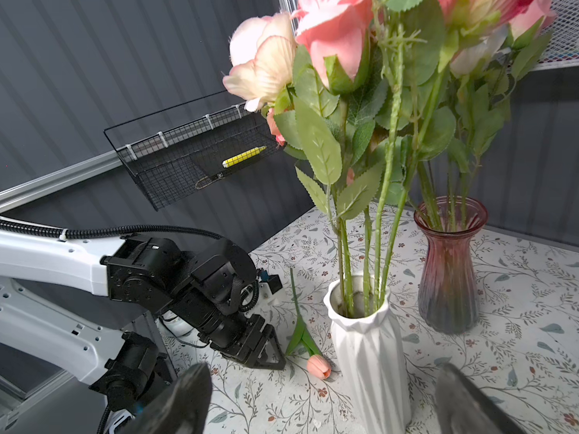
Flicking between left and right images of a stereo camera here, which would appear to jump less: the white ribbed vase or the pink rose located at (333, 26)? the white ribbed vase
To bring the camera into contact with one of the white ribbed vase or the pink rose located at (333, 26), which needs more travel? the white ribbed vase
If this image were rotated 180 degrees, which side of the white ribbed vase would the gripper be on, left or right? right
